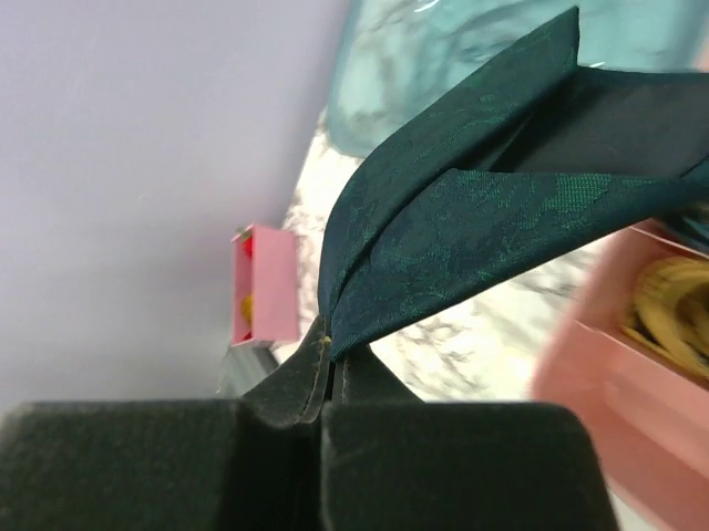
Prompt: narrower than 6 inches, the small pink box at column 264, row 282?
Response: Yes

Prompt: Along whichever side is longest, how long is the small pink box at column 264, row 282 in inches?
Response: 6.5 inches

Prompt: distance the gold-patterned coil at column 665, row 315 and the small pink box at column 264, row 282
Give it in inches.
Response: 19.1 inches

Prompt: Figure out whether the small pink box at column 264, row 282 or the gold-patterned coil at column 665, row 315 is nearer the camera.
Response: The gold-patterned coil

